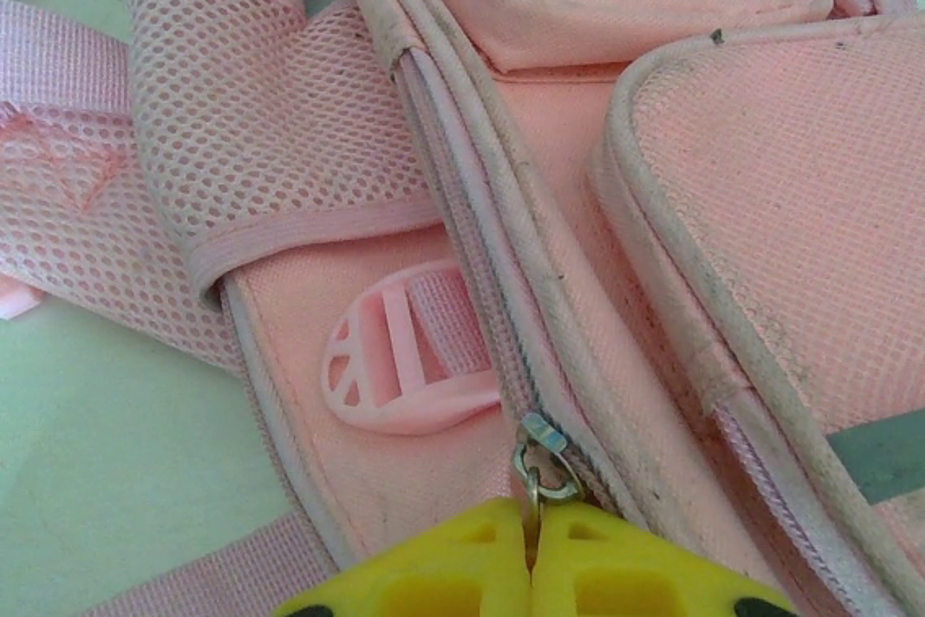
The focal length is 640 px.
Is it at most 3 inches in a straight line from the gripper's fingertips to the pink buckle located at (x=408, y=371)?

Yes.

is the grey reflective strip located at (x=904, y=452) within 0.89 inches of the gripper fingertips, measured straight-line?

No.

